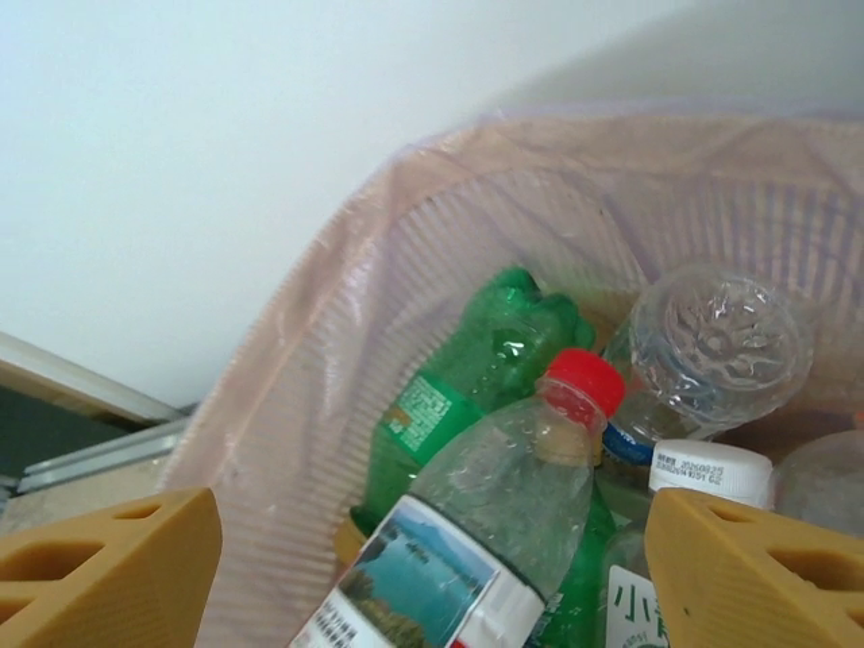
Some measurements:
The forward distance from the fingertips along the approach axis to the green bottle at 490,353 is 5.5 in.
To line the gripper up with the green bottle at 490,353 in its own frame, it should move 1.0 in to the right and 1.9 in down.
